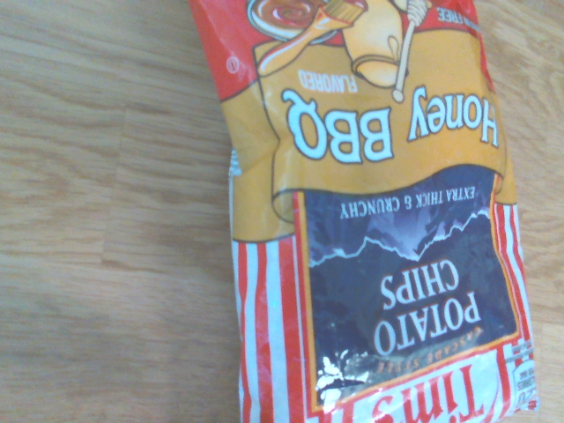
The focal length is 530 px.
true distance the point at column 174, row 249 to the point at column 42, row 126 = 5.4cm
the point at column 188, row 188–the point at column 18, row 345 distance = 6.8cm
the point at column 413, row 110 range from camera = 15.3cm
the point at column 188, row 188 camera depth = 17.8cm
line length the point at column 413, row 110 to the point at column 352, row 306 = 5.9cm
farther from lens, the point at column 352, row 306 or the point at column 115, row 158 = The point at column 115, row 158
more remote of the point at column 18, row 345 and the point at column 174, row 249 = The point at column 174, row 249
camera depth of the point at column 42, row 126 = 15.9cm
